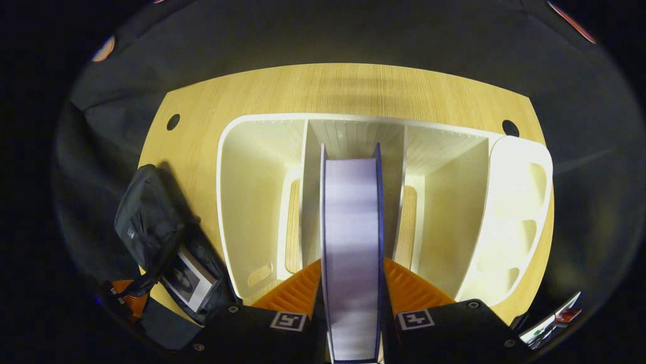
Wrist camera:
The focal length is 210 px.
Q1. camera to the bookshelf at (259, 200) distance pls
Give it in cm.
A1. 24.7 cm.

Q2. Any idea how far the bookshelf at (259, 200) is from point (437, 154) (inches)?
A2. 8.8 in.

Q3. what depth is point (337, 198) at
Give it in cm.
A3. 12.3 cm.

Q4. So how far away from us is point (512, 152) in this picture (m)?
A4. 0.122 m.

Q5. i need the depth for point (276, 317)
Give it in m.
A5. 0.067 m.

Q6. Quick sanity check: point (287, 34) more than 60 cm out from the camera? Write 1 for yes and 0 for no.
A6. 0

